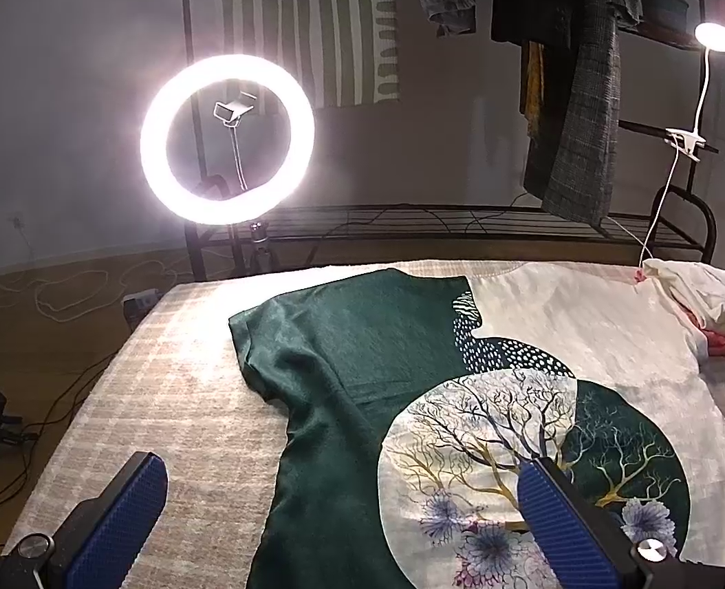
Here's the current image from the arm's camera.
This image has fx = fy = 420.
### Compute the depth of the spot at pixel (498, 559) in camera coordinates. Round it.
25 centimetres.

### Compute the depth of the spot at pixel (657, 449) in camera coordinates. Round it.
32 centimetres.

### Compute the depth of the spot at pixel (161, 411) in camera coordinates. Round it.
43 centimetres.

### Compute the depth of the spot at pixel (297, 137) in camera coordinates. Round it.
63 centimetres.

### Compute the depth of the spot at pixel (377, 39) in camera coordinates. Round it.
89 centimetres.

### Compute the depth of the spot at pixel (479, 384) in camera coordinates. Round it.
42 centimetres.

